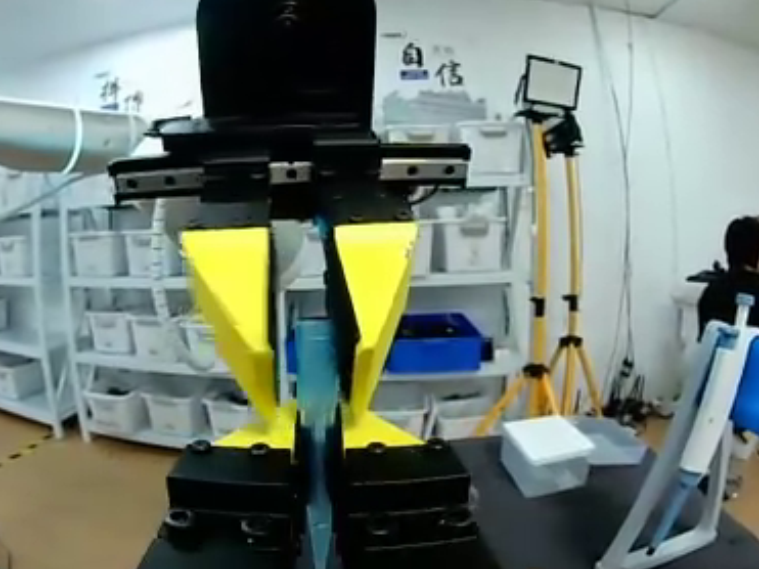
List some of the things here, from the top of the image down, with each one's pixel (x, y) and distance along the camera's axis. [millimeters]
1. white storage bin: [395, 134]; 1858 mm
2. white storage bin: [496, 146]; 1748 mm
3. white storage bin: [473, 242]; 1758 mm
4. white storage bin: [140, 244]; 2034 mm
5. white plastic box: [93, 252]; 2038 mm
6. white storage bin: [111, 332]; 2087 mm
7. white storage bin: [150, 338]; 1984 mm
8. white storage bin: [115, 412]; 1996 mm
9. white storage bin: [228, 414]; 1957 mm
10. white storage bin: [168, 416]; 2013 mm
11. white storage bin: [545, 455]; 470 mm

